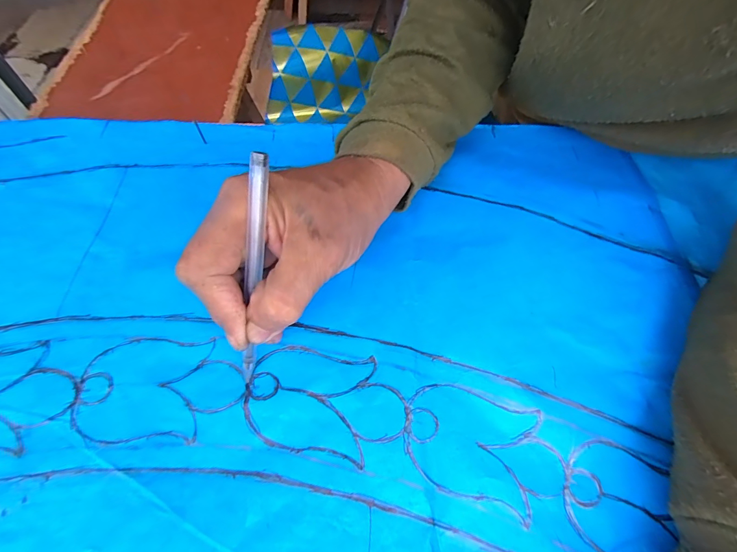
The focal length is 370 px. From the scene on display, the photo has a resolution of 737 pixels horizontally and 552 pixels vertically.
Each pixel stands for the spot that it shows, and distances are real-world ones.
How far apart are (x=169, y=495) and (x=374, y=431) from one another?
0.111 meters

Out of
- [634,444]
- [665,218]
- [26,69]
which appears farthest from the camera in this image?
[26,69]

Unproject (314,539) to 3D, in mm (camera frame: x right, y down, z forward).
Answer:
(-27, 132, 183)

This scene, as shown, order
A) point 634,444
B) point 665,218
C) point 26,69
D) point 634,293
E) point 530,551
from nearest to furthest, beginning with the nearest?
1. point 530,551
2. point 634,444
3. point 634,293
4. point 665,218
5. point 26,69

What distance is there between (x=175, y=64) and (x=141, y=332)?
1.056ft

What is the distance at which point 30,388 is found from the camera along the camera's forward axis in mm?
210

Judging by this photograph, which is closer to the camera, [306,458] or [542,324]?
[306,458]

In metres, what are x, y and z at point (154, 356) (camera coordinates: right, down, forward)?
(-0.131, 0.049, 0.225)

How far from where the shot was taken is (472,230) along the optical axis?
27.2 centimetres

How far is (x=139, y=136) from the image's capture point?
1.005ft

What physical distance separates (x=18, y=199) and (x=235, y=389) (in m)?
0.230

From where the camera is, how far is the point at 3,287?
9.33 inches

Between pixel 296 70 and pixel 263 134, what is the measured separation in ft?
0.194

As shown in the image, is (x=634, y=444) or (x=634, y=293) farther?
(x=634, y=293)

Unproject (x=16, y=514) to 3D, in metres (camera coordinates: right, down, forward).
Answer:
(-0.177, 0.120, 0.185)

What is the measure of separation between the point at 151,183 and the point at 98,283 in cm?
8.9

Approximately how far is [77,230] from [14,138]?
0.124 metres

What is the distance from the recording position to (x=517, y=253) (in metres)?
0.262

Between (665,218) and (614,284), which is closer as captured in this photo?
(614,284)

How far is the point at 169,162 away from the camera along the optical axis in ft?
0.974

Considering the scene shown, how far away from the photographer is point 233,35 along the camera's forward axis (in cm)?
42.4

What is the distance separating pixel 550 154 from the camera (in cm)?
31.6

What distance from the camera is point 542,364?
228 millimetres
